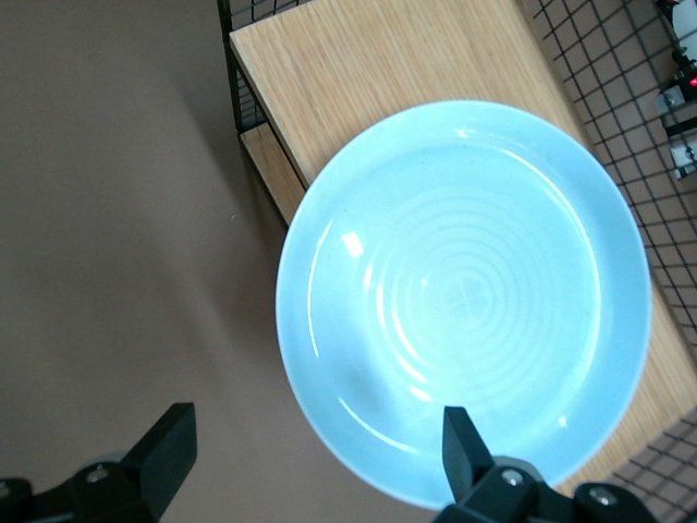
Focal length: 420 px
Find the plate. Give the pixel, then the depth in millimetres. (463,300), 206 mm
